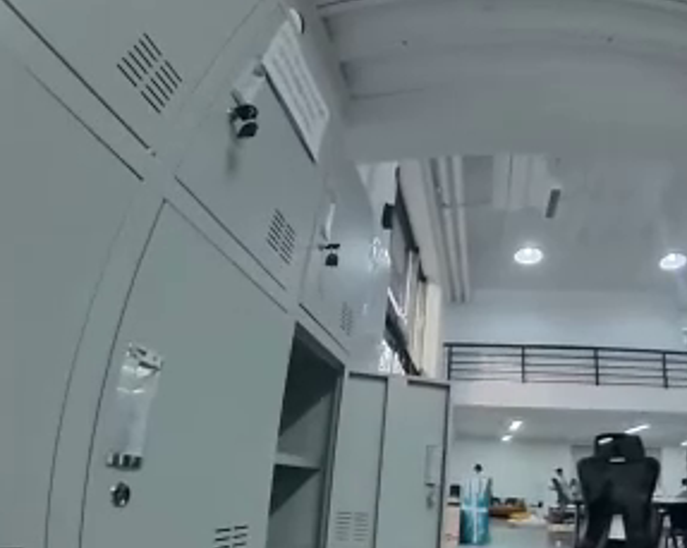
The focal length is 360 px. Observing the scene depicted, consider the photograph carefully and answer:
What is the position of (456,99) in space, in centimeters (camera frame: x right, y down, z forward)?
(50.3, -86.3, 172.2)

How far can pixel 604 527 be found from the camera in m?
1.424

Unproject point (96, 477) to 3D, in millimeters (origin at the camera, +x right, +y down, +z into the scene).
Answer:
(-209, 146, 239)

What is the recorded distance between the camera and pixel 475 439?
15.911 feet

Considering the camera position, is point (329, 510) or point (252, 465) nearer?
point (252, 465)

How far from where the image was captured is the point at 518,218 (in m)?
5.017

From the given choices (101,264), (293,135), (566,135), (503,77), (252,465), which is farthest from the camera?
(503,77)

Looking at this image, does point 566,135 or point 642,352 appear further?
point 642,352

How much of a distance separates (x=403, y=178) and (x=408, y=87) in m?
3.065

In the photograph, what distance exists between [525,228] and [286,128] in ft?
17.156

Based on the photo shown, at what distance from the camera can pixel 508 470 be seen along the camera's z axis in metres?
4.411

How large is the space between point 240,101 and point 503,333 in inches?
224.08

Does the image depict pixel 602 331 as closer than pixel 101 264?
No

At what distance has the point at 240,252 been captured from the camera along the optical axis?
477 mm

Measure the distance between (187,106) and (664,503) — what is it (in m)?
3.895

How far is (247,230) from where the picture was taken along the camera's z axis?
1.629 feet

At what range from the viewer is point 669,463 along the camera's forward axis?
353.0 cm

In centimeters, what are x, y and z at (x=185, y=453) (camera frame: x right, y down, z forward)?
(-17.1, 17.4, 33.3)

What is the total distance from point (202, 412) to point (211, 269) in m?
0.162

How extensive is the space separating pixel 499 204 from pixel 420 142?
12.112 feet

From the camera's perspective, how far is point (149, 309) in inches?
13.09

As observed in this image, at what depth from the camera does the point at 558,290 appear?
216.63 inches

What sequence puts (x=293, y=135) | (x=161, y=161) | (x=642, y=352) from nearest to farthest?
(x=161, y=161) → (x=293, y=135) → (x=642, y=352)
